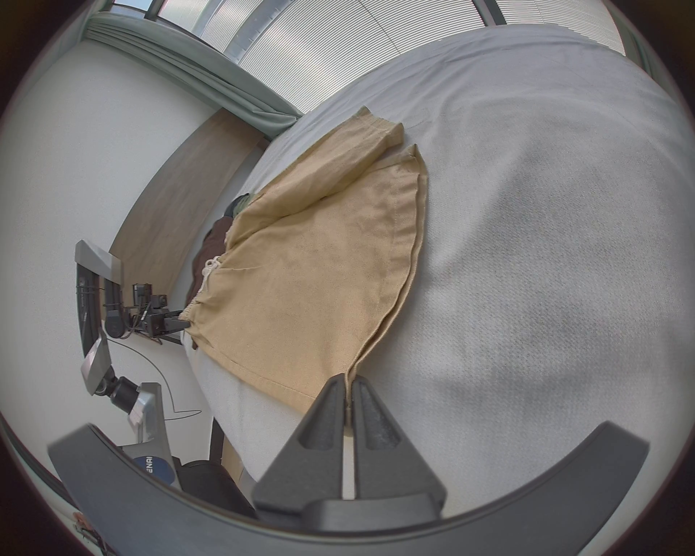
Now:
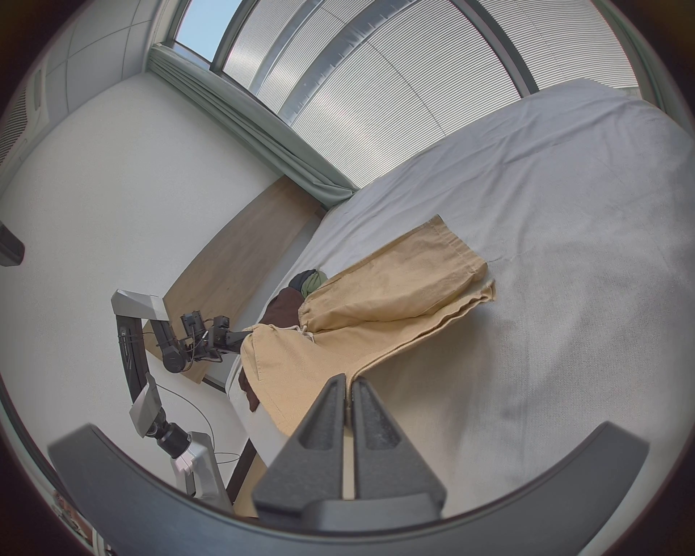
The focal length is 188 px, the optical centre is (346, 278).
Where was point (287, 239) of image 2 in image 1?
[227, 174]
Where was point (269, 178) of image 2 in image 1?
[204, 113]
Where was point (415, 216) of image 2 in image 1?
[346, 117]
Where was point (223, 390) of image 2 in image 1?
[178, 342]
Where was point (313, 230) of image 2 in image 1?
[254, 162]
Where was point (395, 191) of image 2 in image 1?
[334, 105]
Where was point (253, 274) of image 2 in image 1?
[193, 216]
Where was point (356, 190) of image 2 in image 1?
[301, 116]
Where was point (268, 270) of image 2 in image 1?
[209, 209]
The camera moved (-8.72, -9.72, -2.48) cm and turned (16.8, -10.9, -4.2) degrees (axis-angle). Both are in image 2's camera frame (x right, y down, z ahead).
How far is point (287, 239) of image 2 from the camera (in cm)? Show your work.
In image 1: (227, 174)
Lens distortion: too large to triangulate
Depth by eye ≈ 125.2 cm
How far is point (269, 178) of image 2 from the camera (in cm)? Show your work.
In image 1: (204, 113)
Lens distortion: too large to triangulate
Depth by eye ≈ 128.5 cm
